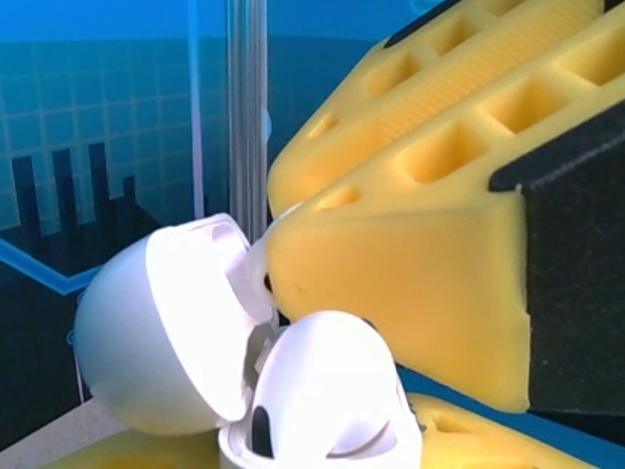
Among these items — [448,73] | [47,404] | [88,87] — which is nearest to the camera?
[448,73]

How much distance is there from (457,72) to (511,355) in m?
0.043

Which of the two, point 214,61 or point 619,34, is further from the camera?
point 214,61

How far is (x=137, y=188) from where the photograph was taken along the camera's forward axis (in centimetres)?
68.9

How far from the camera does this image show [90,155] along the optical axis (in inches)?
24.69

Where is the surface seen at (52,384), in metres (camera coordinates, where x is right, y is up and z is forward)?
(-0.285, -0.164, 0.648)

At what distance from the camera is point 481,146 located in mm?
73

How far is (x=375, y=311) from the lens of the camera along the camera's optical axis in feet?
0.264

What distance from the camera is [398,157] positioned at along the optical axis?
79 millimetres

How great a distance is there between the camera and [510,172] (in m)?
0.064

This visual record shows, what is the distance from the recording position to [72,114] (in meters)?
0.599

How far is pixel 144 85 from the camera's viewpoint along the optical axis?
2.191 ft

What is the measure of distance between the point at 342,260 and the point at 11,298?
1.949 ft

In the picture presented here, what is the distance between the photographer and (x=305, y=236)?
0.079 metres

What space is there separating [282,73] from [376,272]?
72.1cm

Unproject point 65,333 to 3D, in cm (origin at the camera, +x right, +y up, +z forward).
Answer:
(-27.1, -10.8, 64.9)

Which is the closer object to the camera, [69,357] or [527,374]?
[527,374]

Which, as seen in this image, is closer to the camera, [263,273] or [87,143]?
[263,273]

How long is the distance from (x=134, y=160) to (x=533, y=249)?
0.661m

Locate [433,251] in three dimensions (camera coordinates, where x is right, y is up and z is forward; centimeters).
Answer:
(1.4, -0.2, 6.9)

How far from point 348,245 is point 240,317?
17 millimetres

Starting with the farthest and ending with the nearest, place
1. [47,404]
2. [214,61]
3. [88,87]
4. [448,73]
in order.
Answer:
[214,61], [47,404], [88,87], [448,73]

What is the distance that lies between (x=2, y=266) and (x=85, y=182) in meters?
0.120
